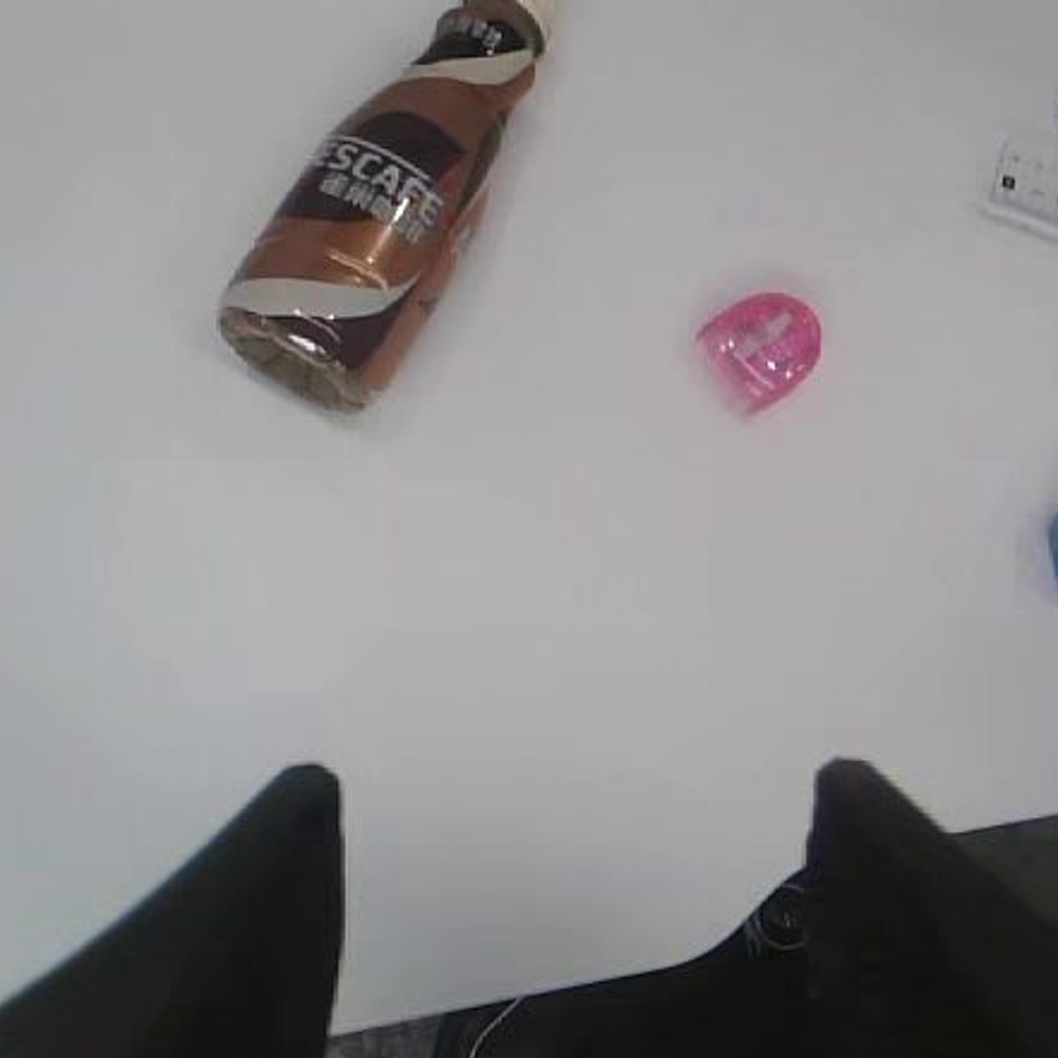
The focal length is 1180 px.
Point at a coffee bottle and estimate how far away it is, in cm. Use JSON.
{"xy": [377, 212], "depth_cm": 36.3}
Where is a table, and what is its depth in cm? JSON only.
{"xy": [75, 622], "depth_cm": 38.1}
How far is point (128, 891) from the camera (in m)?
0.37
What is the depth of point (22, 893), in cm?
36.3
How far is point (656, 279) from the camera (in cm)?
43.1
